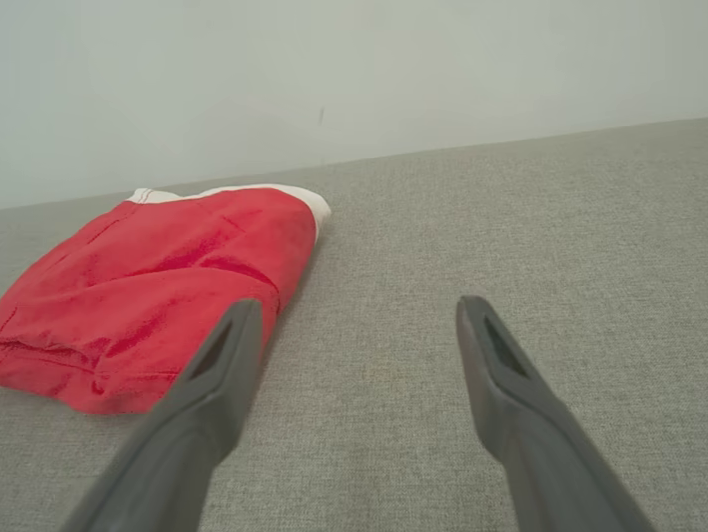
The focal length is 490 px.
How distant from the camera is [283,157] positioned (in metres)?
0.634

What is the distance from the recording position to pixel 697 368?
20.1 cm

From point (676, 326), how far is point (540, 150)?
220mm

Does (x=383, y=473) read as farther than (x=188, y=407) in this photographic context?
Yes

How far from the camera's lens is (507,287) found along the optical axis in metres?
0.262

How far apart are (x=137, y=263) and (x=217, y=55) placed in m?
0.376

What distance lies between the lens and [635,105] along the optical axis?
1.794 ft

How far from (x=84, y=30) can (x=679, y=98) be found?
0.678 meters

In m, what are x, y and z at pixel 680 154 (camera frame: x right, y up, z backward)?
(0.246, 0.084, -0.356)

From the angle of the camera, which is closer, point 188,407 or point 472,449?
point 188,407

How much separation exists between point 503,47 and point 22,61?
563 mm

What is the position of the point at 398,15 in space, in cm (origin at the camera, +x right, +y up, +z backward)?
(4.9, 26.5, -53.0)

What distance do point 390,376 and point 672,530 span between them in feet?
0.411

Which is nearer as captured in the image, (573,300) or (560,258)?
(573,300)

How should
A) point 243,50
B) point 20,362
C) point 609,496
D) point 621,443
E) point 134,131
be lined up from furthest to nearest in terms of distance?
point 134,131 > point 243,50 > point 20,362 > point 621,443 > point 609,496

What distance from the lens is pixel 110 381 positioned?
0.711 feet

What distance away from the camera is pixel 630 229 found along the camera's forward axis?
284 millimetres

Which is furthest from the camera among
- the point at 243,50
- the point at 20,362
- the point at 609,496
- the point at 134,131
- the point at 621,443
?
the point at 134,131

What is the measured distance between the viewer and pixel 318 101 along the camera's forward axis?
590 mm

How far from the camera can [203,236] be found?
287 mm

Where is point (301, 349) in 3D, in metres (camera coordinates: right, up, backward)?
(-0.027, -0.044, -0.254)

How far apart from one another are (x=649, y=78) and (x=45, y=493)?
2.107 feet

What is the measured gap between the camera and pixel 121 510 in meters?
0.062
